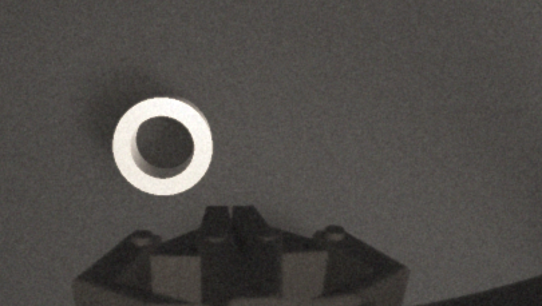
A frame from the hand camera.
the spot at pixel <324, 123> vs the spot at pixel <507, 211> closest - the spot at pixel <324, 123>
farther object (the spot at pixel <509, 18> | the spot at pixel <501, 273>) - the spot at pixel <501, 273>
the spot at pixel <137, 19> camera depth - 19.6 centimetres
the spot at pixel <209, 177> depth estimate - 22.2 centimetres
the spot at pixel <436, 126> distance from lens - 23.9 centimetres
